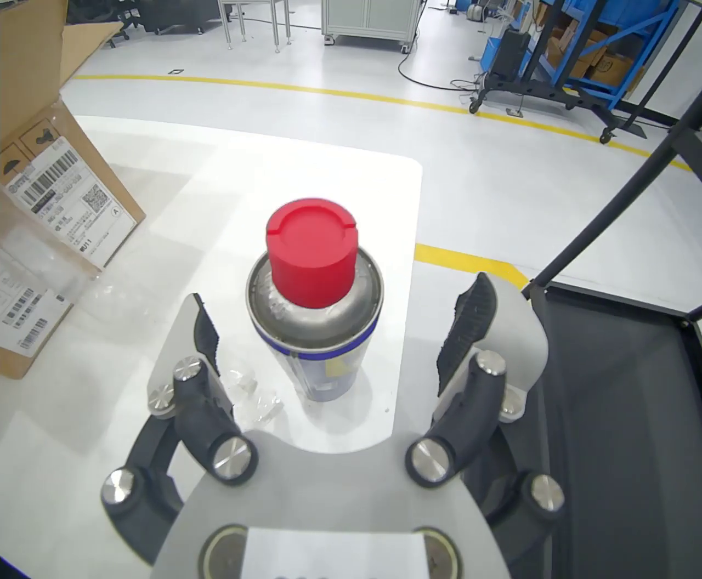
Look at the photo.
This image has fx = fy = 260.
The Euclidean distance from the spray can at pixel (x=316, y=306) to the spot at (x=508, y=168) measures 1.88m.
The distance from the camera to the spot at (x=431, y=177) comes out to 1.45m.
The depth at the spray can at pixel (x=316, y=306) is 0.10m.
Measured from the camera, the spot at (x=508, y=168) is 1.51m away.
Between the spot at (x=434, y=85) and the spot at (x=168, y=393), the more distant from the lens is the spot at (x=434, y=85).
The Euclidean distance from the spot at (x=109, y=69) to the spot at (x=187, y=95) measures 1.26m.
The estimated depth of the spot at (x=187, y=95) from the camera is 1.98m.
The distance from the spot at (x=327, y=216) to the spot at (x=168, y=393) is 0.08m.
